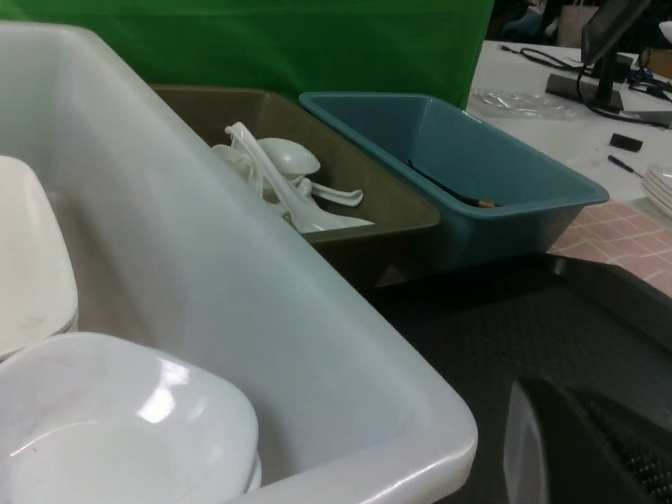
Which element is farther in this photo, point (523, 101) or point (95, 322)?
point (523, 101)

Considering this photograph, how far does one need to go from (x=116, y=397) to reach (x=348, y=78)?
1.801 feet

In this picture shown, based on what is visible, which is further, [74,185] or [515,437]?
[74,185]

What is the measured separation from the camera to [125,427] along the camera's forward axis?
0.298m

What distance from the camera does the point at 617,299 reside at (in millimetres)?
638

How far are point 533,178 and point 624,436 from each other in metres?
0.674

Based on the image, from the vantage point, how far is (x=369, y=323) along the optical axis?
0.270m

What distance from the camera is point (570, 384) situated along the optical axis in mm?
513

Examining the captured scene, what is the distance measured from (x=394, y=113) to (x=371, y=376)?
59.6 cm

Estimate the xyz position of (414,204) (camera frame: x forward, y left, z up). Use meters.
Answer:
(0.547, -0.068, 0.041)

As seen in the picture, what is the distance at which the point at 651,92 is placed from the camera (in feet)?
5.453

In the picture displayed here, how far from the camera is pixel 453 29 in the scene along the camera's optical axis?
2.679ft

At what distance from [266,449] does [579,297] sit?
1.394ft

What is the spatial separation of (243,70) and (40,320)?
1.269ft

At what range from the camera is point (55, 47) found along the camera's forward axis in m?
0.518

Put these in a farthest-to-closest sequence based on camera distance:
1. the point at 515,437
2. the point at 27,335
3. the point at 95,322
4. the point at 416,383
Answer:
the point at 95,322, the point at 27,335, the point at 416,383, the point at 515,437

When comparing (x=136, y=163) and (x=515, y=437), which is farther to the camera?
(x=136, y=163)

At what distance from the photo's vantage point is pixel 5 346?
34.5 centimetres

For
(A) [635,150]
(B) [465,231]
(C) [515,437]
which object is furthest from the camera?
(A) [635,150]

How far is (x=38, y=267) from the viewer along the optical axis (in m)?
0.423

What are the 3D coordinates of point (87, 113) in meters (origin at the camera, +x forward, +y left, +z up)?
(0.500, 0.197, 0.110)

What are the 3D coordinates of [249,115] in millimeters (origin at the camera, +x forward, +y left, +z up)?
(690, 94, 149)

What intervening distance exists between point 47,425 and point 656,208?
2.939ft
